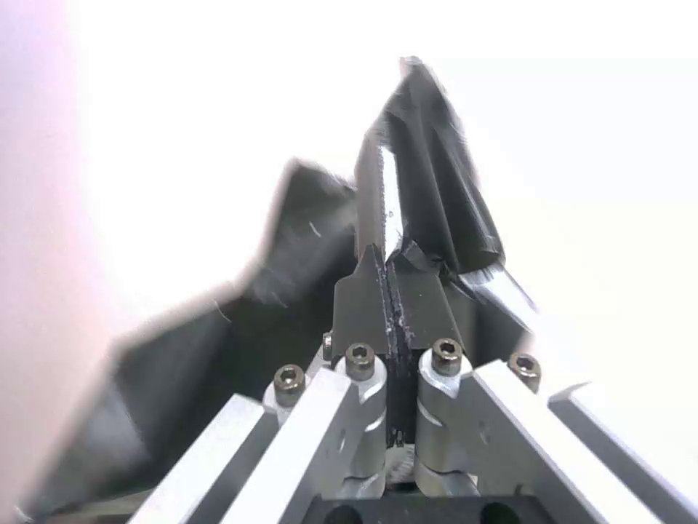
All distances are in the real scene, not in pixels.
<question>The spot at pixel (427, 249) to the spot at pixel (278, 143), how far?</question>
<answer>Best guess: 32.4 cm.</answer>
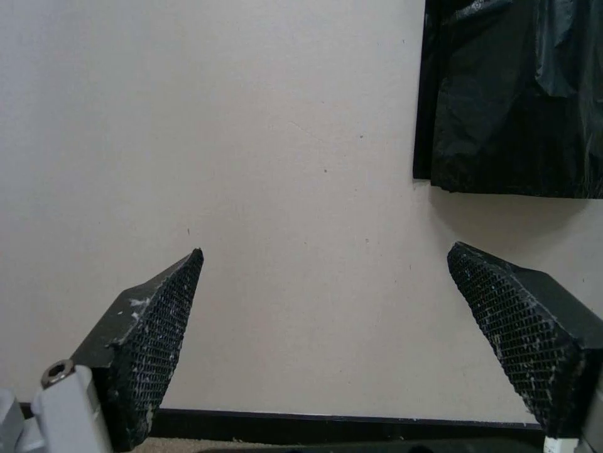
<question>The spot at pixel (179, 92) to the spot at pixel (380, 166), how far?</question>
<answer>Best guess: 36.6 cm.</answer>
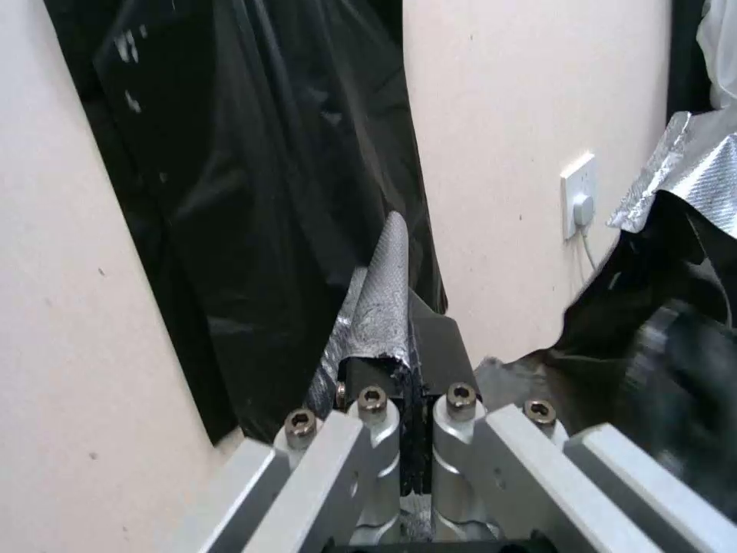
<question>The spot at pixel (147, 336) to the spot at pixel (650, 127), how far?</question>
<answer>Best guess: 87.4 cm.</answer>
